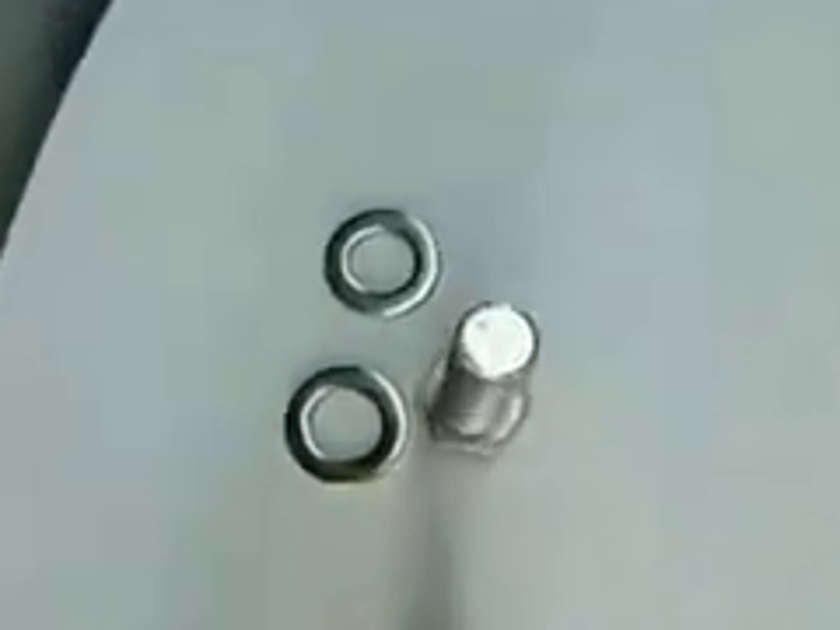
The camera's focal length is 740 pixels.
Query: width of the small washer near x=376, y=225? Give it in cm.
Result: 3.6 cm
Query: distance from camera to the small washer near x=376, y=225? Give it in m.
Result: 0.238 m
